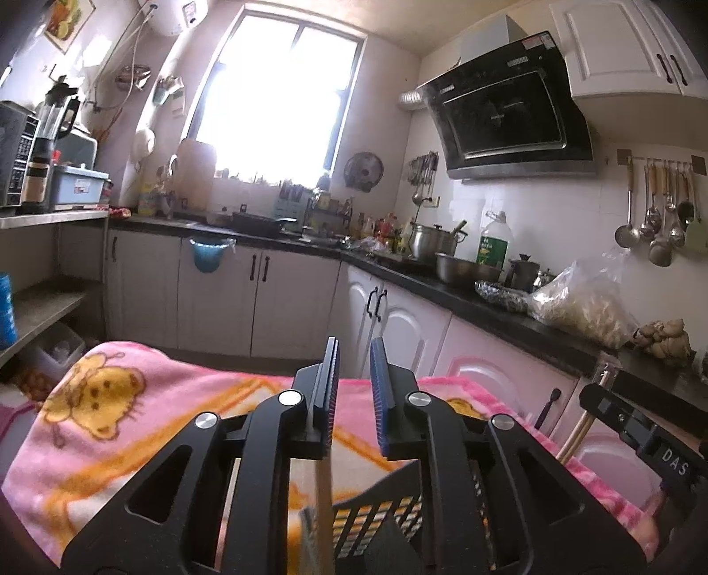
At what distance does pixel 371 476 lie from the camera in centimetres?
27.0

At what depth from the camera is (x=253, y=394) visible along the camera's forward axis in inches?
15.03

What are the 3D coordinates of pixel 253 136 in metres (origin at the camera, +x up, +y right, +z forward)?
(1.034, -0.709, 1.650)

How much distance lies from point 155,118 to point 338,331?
1.807 m

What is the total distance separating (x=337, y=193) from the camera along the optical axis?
187.4 centimetres

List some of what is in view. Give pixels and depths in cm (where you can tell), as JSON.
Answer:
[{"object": "big bright window", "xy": [278, 101]}, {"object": "long black worktop", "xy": [486, 304], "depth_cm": 61.5}]

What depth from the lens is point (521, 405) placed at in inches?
17.60

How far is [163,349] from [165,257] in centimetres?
49.0

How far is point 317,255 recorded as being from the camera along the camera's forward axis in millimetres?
1363

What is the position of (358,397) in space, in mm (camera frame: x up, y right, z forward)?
(-199, 9, 440)

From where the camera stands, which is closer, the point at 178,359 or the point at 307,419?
the point at 307,419

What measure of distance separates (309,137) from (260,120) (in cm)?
39.3

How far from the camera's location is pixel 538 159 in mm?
862

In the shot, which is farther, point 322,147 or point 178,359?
point 322,147

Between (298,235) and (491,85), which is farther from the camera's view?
(298,235)

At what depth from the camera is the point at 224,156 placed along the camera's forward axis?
63.15 inches

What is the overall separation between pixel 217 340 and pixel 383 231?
120.7 centimetres

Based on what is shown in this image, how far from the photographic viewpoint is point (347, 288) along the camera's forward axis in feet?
4.367
